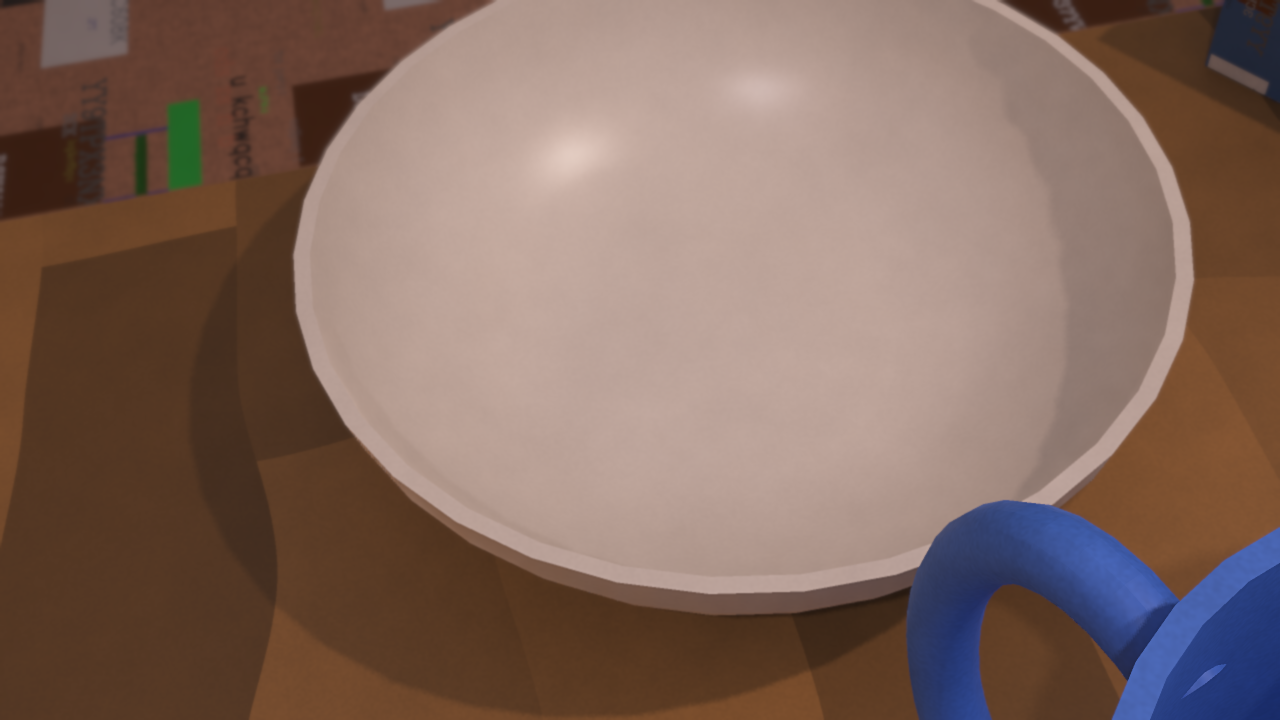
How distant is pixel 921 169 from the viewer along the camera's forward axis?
1.087 ft

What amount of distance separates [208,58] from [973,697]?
1361mm

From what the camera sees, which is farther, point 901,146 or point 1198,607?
point 901,146

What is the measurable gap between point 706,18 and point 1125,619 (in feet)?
0.69

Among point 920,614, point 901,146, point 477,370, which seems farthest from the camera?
point 901,146

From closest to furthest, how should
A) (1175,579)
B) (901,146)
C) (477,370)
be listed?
(1175,579) < (477,370) < (901,146)

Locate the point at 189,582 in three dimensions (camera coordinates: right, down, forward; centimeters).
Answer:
(-8.4, 4.2, 28.8)

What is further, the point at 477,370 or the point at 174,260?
the point at 174,260

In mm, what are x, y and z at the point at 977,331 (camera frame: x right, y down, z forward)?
(68, -6, 309)

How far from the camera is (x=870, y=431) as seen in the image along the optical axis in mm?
298

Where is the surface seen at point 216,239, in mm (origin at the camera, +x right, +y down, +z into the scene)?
(-95, -27, 346)

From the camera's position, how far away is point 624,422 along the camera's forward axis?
0.30m

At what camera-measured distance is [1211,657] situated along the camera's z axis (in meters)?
0.16

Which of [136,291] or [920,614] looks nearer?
[920,614]

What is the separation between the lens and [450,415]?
0.29 meters

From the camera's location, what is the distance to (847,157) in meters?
0.34

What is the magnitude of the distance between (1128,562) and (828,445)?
131 mm

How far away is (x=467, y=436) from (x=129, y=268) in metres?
0.10

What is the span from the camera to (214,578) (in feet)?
0.95

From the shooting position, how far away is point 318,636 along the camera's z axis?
0.917 feet

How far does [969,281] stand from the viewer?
31.7 cm

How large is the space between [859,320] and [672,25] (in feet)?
0.26

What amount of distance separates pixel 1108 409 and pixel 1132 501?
3.1 centimetres
